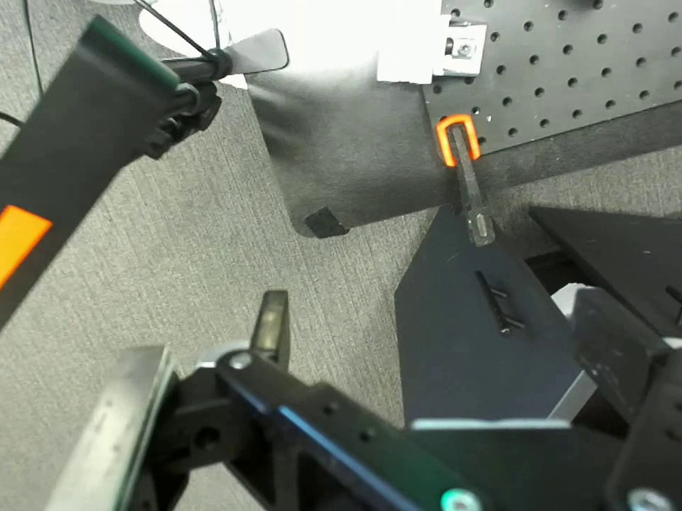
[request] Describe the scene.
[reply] The camera looks down past dark gripper parts at a gray floor and the edge of a work surface. A perforated panel and a clamp with an orange end are near the top, with dark cabinet-like panels with handles below. A black arm-like piece with an orange patch reaches in from the left.
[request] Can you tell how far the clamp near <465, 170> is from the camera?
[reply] Looks like 0.451 metres.
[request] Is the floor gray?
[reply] Yes, the floor is a textured gray.
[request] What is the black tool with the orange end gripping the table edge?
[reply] Clamp
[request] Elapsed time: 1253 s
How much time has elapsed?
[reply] 1253 seconds
